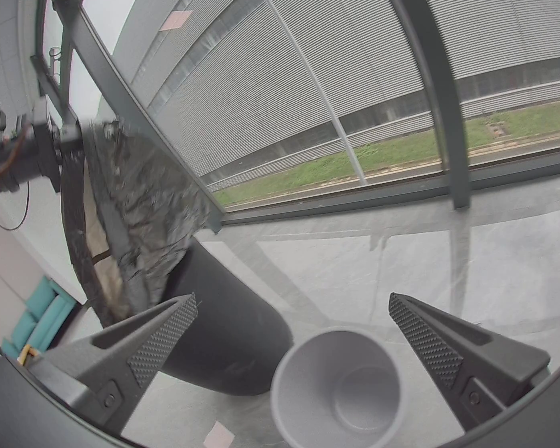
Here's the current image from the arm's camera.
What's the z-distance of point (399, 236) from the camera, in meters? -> about 0.669 meters
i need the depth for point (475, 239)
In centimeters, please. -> about 48.0 centimeters
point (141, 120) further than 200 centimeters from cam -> no
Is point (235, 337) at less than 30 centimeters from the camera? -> no
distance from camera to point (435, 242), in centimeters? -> about 56.8 centimeters
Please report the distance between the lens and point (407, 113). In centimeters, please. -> about 56.9 centimeters
